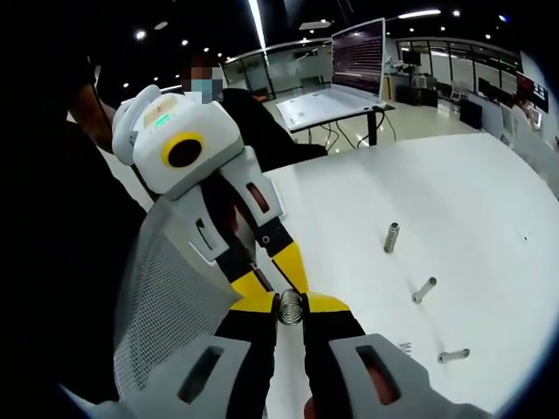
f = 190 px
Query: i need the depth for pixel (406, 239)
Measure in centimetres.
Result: 26 cm
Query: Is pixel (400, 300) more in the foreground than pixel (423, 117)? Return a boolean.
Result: true
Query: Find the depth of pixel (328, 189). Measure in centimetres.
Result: 40 cm
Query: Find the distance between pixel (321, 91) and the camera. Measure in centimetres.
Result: 60 cm
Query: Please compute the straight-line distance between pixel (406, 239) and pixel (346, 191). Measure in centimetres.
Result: 17 cm
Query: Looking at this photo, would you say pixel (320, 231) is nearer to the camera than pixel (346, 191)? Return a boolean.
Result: true
